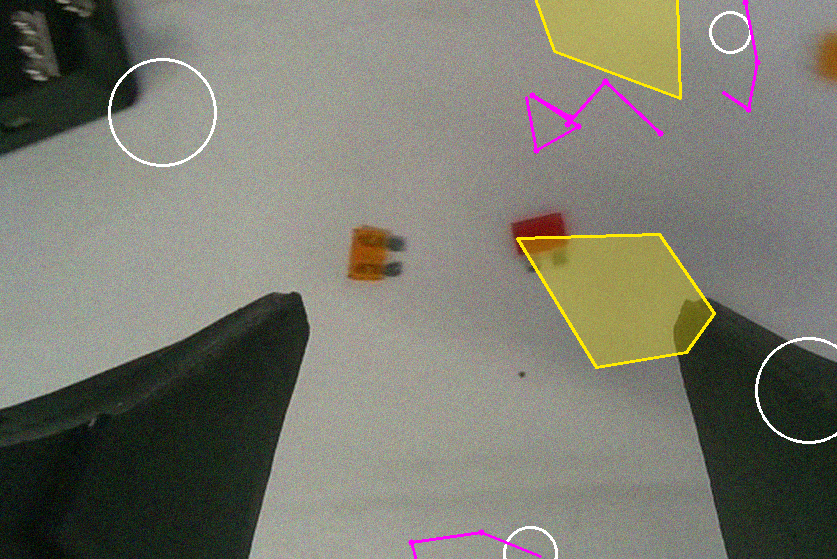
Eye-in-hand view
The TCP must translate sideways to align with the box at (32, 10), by 166 millimeters left.
